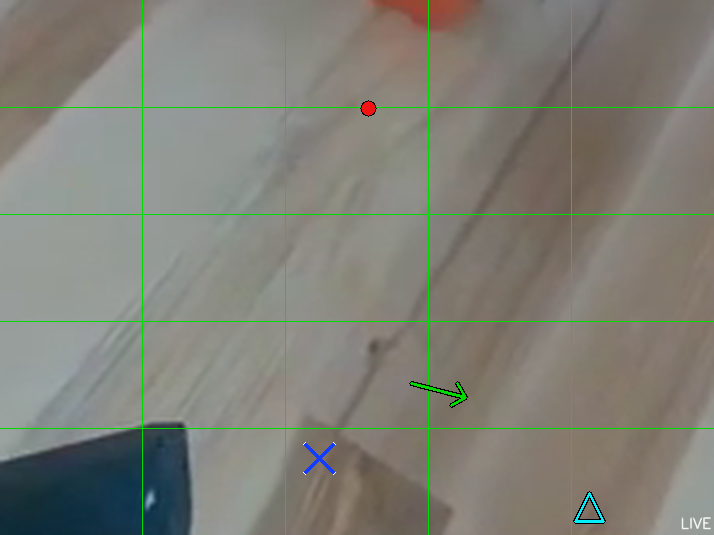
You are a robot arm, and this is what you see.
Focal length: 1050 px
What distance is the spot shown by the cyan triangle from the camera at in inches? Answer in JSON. {"estimate_in": 9.8}
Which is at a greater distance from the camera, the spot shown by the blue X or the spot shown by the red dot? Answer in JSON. {"estimate": "spot shown by the red dot"}
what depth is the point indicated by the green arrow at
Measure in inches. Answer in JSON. {"estimate_in": 9.9}
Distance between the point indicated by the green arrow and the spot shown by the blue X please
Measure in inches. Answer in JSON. {"estimate_in": 1.6}
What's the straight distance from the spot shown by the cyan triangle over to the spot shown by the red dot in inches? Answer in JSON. {"estimate_in": 4.6}
